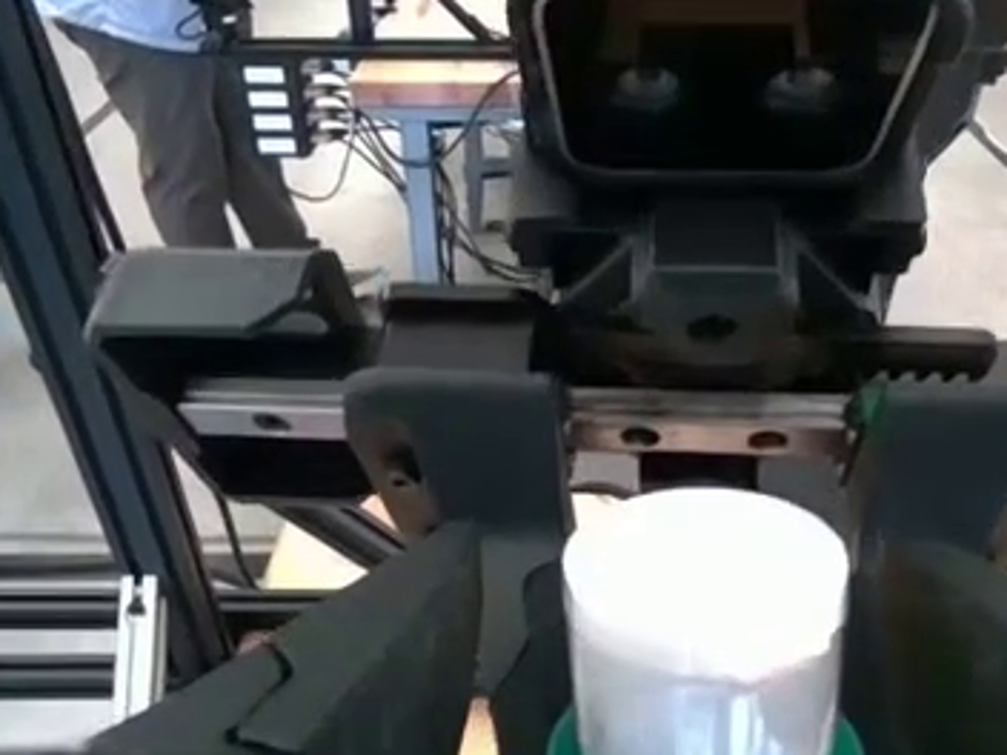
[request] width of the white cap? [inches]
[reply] 1.0 in
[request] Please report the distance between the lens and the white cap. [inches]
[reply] 3.5 in
